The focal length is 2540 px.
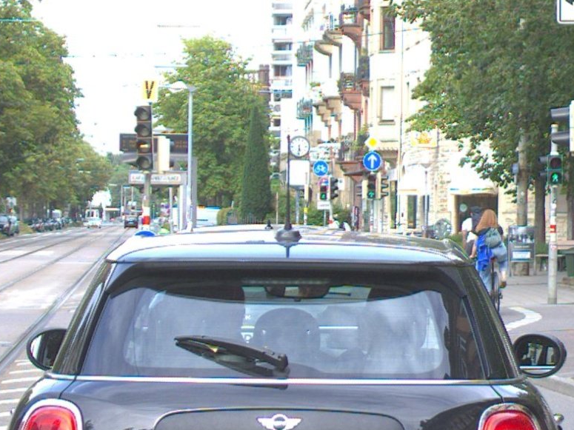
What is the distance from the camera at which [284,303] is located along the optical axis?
7.12m

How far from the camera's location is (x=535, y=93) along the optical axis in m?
52.8

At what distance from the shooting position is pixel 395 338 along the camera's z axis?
273 inches

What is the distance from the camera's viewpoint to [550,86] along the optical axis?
52.4 meters

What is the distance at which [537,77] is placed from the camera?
49.4m
